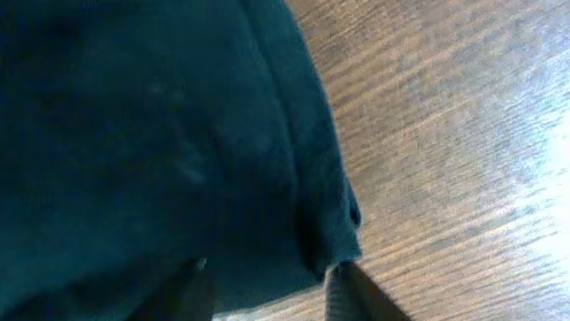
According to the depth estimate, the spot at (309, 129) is 12.1cm from the camera.
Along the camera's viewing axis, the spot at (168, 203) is 13.2cm out.
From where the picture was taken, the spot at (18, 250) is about 14.3cm away.
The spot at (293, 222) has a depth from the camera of 12.9cm.
